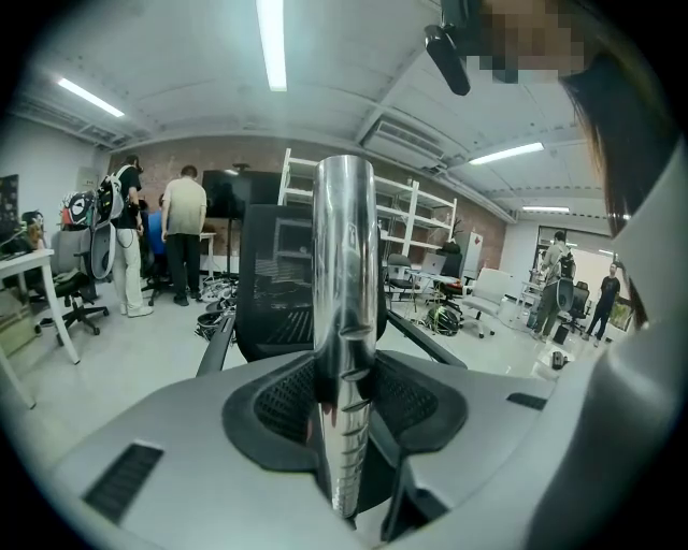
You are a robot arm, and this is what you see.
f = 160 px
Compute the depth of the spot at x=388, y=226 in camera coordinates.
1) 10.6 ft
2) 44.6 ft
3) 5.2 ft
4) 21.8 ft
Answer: 1
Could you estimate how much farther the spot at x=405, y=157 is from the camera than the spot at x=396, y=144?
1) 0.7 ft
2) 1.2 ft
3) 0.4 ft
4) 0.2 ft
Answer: 2
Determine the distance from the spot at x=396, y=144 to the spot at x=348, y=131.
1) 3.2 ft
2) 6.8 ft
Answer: 1
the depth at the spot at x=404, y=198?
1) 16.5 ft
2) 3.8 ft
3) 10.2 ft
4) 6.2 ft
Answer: 3
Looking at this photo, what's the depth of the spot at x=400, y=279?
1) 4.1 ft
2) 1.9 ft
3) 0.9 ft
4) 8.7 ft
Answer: 4
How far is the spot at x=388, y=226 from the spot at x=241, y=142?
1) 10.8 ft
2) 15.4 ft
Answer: 1
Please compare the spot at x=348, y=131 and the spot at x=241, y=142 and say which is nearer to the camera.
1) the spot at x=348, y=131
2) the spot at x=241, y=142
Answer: 2
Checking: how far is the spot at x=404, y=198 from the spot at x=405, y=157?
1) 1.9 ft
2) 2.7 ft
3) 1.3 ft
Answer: 2
